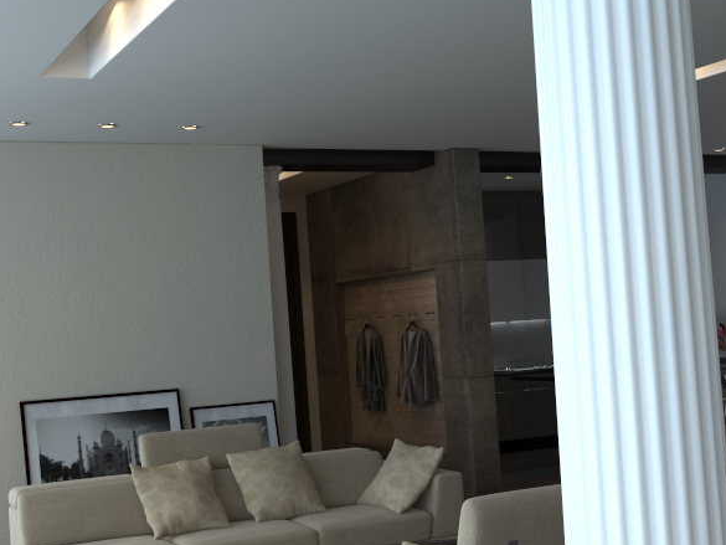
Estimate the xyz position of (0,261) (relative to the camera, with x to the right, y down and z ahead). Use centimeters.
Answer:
(-256, -8, 765)

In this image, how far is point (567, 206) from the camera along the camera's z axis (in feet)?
3.81

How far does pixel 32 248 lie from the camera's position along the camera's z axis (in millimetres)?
7763

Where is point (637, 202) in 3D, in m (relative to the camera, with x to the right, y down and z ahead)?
(0.27, -0.07, 1.12)

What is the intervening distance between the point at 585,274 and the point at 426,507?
5.76 m

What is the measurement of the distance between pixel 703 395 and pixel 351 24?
4538 mm

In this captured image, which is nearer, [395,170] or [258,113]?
[258,113]

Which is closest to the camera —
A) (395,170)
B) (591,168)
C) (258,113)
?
(591,168)

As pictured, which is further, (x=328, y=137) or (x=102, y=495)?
(x=328, y=137)

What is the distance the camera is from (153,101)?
682 centimetres

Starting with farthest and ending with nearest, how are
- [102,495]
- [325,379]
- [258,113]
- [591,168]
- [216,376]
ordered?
[325,379]
[216,376]
[258,113]
[102,495]
[591,168]

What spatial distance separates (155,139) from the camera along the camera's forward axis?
8.12 meters

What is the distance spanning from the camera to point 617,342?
112cm

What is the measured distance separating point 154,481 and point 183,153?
296cm

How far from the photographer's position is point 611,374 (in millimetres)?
1122

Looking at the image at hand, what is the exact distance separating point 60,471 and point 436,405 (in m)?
3.74

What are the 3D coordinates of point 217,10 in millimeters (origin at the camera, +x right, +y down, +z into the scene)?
(-666, -1198, 5040)

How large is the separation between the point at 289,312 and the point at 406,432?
7.13ft

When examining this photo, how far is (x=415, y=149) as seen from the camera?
9494mm

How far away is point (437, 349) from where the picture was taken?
1005cm

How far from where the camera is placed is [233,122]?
7.69 meters

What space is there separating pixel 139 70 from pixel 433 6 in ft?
5.70

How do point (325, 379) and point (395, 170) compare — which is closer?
point (395, 170)
